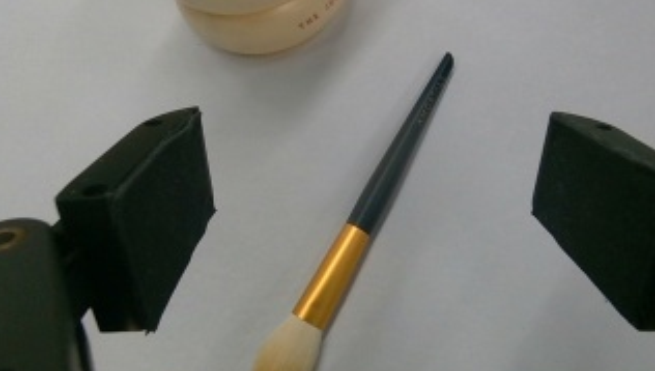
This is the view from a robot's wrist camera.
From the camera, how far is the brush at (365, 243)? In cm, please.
20.3 centimeters.
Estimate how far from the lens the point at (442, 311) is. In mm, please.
Somewhere near 192 millimeters.
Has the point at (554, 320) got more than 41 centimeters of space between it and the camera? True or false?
False
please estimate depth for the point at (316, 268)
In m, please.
I'd say 0.210 meters.
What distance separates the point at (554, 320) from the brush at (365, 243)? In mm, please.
I'd say 85 millimeters.
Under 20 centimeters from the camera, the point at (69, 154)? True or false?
False
